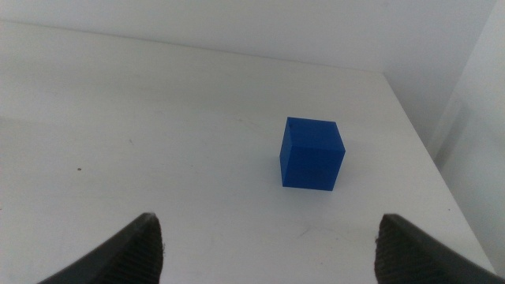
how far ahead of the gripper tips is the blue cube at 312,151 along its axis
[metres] 0.206
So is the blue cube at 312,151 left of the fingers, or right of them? right
